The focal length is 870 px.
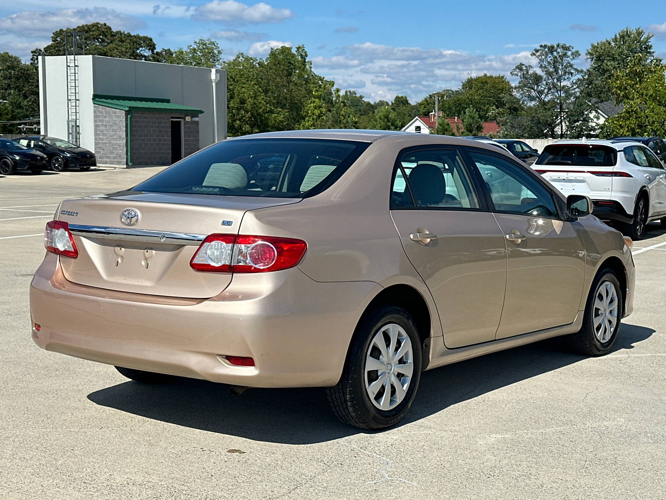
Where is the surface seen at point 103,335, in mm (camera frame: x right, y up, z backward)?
(-1193, -442, -4527)

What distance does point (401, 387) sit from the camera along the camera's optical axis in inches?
193

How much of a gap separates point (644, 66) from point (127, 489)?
2896 inches

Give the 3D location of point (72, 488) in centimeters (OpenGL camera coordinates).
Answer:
(-116, -106, -389)

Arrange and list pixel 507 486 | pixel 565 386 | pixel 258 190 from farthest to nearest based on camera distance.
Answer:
pixel 565 386
pixel 258 190
pixel 507 486

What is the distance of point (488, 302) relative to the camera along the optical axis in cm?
549

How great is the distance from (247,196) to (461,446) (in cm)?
175

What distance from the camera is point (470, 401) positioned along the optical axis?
5.49 m

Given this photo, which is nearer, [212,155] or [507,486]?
[507,486]

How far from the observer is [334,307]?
174 inches

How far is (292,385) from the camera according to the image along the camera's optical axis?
4387 mm

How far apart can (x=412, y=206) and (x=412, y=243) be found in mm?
268

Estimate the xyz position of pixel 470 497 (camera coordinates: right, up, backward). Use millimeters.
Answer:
(611, -1102, -3887)

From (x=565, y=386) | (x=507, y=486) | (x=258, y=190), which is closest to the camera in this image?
(x=507, y=486)

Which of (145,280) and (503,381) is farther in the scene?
(503,381)

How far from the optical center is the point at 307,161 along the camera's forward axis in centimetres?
506

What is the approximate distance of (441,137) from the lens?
5.71 metres

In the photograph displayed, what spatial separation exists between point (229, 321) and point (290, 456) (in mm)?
774

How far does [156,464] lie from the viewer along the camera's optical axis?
4215 millimetres

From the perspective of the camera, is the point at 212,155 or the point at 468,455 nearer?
the point at 468,455

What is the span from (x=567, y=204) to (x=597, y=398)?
154 cm

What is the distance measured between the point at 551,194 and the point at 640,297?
12.4 ft

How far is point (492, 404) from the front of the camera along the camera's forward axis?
17.7 ft
